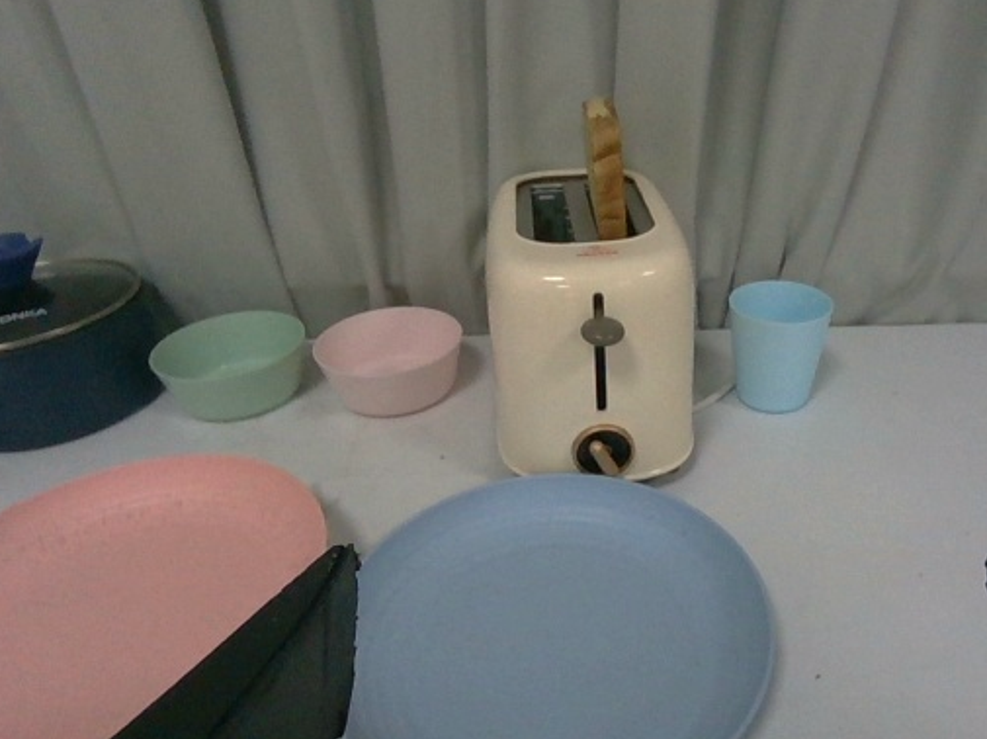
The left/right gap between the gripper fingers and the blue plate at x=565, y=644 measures 0.7 in to the left.
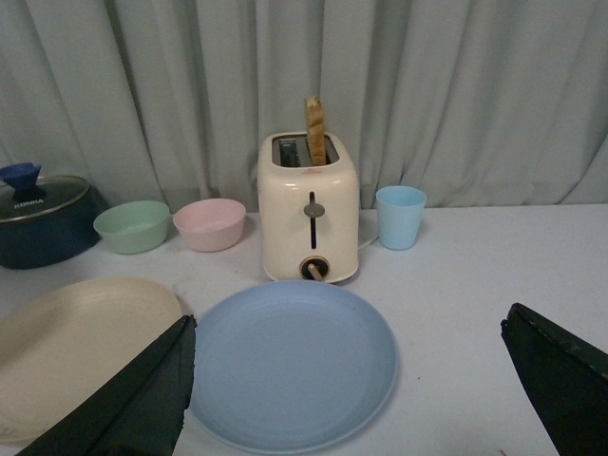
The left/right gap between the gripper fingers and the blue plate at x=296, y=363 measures 0.7 in to the left.
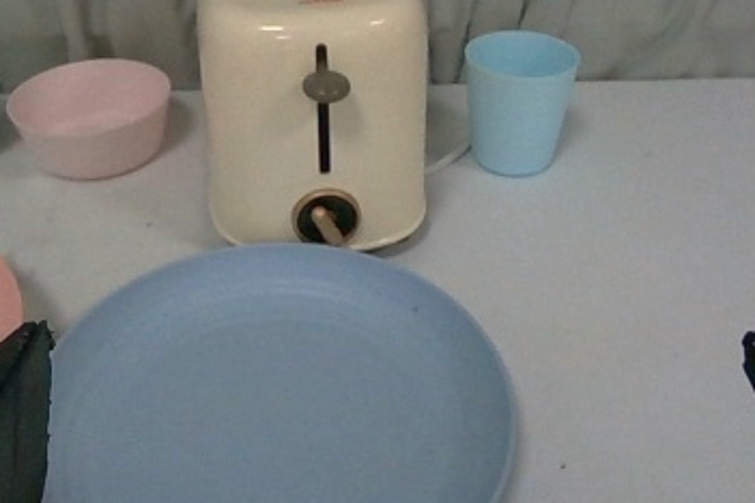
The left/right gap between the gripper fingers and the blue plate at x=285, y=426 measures 0.6 in to the left.
